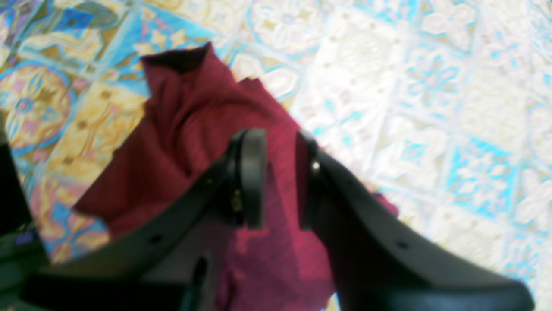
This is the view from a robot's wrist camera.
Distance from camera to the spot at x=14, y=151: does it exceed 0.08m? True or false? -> True
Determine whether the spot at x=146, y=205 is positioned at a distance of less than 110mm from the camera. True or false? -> False
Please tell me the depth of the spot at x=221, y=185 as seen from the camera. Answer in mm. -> About 84mm
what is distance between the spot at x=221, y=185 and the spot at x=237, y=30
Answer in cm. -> About 19.3cm
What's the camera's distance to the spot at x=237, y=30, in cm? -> About 22.5cm
